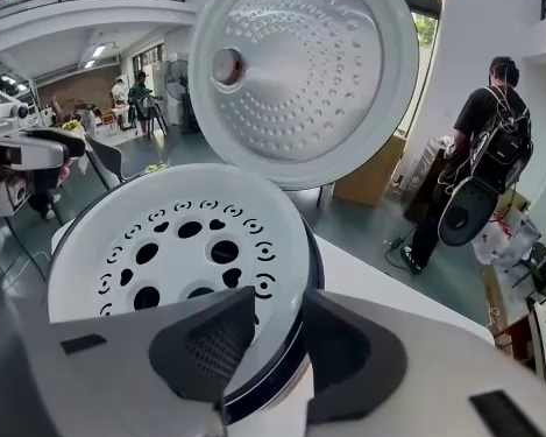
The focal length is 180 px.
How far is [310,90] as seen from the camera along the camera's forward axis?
14.5 cm

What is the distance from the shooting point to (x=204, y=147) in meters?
2.729

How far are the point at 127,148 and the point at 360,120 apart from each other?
4169 millimetres

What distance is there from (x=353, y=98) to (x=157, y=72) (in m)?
5.350

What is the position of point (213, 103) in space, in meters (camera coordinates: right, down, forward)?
(-0.083, -0.155, 0.205)

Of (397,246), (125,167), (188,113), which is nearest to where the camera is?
(397,246)

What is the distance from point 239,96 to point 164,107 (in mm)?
4905

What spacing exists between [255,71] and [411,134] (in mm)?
2695

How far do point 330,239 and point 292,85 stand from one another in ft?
4.700

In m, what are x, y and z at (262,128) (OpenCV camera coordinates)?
(-0.013, -0.105, 0.191)

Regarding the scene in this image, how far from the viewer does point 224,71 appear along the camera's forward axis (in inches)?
6.61

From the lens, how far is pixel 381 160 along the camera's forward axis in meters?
1.445

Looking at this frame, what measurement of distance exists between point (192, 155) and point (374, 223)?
265.8 centimetres

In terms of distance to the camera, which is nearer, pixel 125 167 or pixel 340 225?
pixel 340 225

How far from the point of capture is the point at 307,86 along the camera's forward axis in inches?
5.69

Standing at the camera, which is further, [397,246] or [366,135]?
[397,246]

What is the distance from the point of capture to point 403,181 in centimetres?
215.0

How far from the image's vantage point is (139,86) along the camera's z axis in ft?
9.845

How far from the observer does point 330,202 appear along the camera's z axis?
181.0 cm

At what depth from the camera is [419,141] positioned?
181.4 centimetres

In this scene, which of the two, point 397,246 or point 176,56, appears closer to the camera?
point 397,246

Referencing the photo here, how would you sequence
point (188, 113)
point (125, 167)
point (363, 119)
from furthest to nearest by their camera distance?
point (188, 113)
point (125, 167)
point (363, 119)

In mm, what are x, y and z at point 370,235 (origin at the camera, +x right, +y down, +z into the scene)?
(912, 175, 1519)
